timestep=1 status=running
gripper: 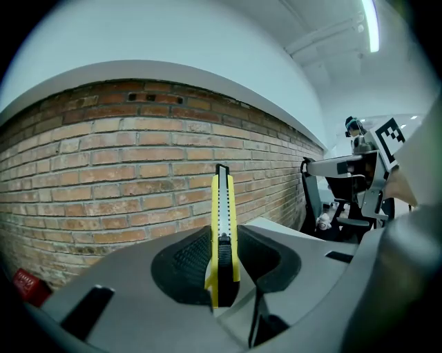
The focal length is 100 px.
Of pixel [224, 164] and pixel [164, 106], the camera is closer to pixel [164, 106].
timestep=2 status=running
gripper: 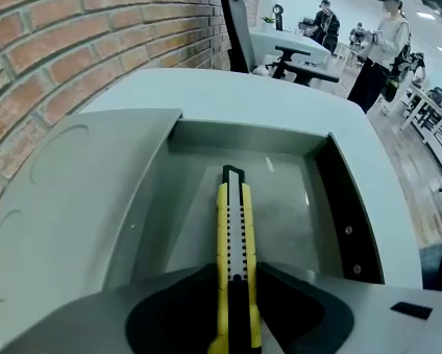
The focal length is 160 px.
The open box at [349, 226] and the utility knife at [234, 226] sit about 95 mm from each other.
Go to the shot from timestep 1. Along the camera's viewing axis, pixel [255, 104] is 483 mm out.
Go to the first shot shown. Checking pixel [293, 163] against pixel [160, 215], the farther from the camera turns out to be pixel [293, 163].
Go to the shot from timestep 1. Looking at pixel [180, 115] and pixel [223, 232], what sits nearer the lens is pixel [223, 232].
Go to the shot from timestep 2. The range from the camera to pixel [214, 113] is 222 mm.
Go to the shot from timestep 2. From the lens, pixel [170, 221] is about 123 mm away.
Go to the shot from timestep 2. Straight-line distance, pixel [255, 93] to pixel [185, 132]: 181 mm.
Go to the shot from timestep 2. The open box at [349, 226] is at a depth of 100 mm.
